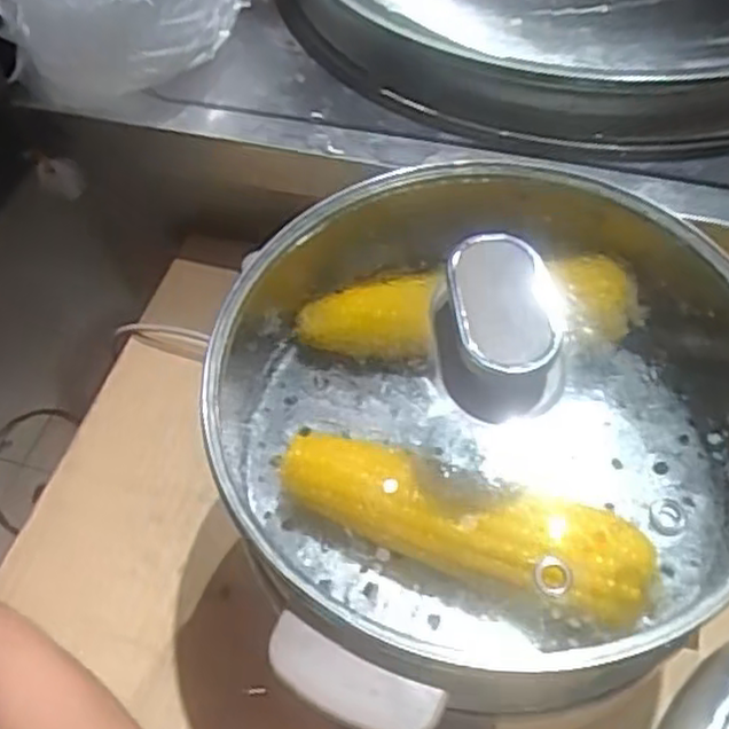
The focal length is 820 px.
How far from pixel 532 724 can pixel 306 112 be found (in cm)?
46.0

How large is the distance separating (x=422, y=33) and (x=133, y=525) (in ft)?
1.454

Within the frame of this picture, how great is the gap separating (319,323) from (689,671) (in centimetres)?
32.3

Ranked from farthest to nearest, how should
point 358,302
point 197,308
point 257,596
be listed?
point 197,308 > point 257,596 > point 358,302

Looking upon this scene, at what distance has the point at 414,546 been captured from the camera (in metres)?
0.423

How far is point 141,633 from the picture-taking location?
1.898ft

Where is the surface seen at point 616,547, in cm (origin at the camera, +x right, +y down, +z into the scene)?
(11.9, 8.6, 39.4)

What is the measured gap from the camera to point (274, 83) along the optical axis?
670 mm

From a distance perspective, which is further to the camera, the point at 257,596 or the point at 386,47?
the point at 386,47

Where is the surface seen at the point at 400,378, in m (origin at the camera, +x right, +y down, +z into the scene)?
(0.022, 0.008, 0.492)

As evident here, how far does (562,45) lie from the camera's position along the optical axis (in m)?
0.627

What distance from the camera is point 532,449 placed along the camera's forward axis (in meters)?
0.493

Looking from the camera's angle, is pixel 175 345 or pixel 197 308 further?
pixel 197 308

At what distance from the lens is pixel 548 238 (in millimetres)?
487

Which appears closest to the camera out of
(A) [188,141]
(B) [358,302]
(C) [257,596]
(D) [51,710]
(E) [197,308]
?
(D) [51,710]

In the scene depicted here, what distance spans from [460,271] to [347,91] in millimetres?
355

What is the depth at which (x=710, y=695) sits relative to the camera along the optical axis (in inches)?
19.90

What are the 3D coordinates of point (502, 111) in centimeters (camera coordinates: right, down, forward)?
(10.6, -19.4, 62.1)

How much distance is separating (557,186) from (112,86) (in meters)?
0.369

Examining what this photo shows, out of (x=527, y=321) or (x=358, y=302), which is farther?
(x=358, y=302)

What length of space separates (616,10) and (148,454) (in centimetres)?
50.7

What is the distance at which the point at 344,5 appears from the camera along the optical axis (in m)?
0.673

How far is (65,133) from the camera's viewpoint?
2.287 feet
